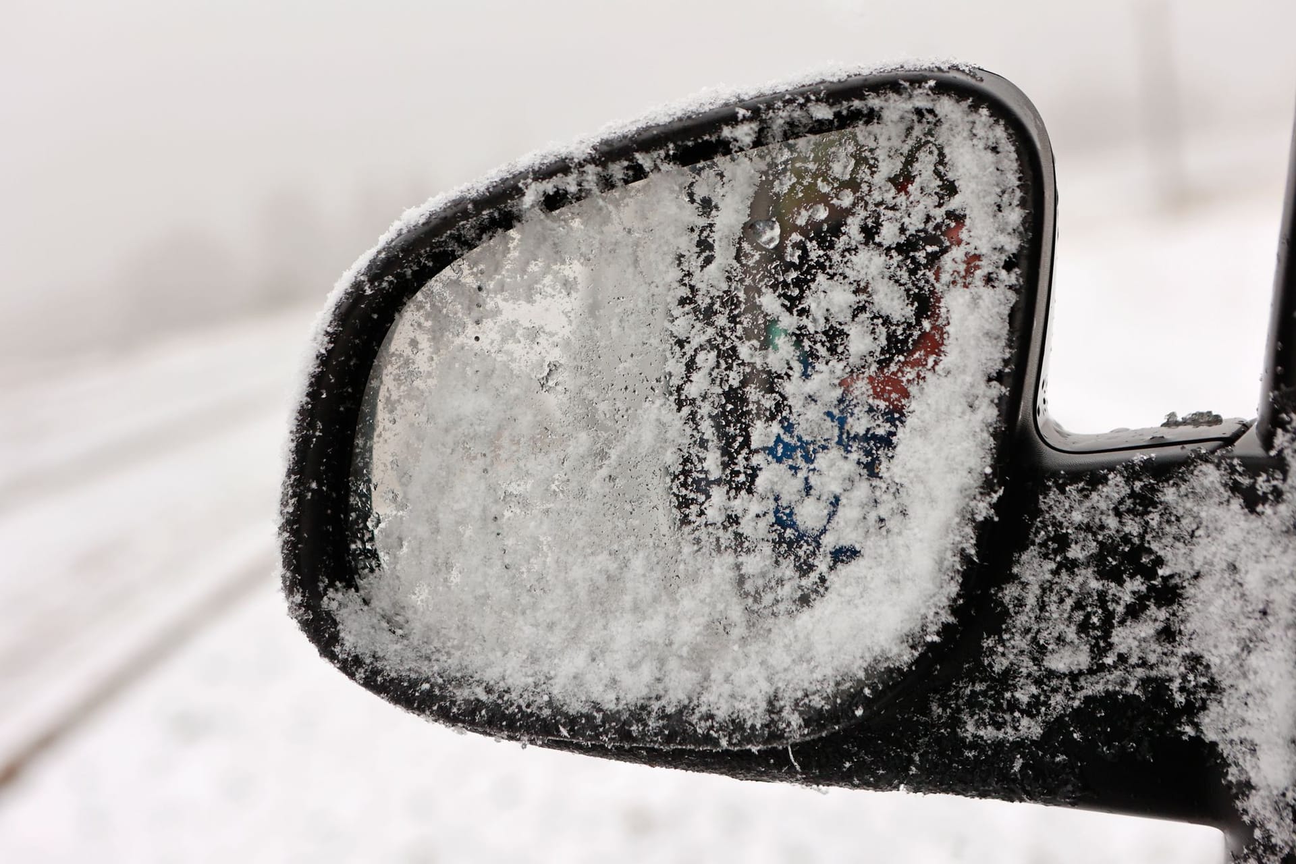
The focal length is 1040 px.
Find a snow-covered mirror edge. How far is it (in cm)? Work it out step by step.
Pixel: (495, 215)
Edges: (288, 490), (956, 70)
Size in the image = √((956 - 288)² + (490 - 70)²) = 789 px
Actual size ≈ 18.0 cm
Depth = focal length · actual size / size in the image = 1040 · 18.0 / 789 = 23.7 cm
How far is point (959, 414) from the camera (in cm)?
19.5
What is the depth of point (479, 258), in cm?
22.7
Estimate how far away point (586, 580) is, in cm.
23.4
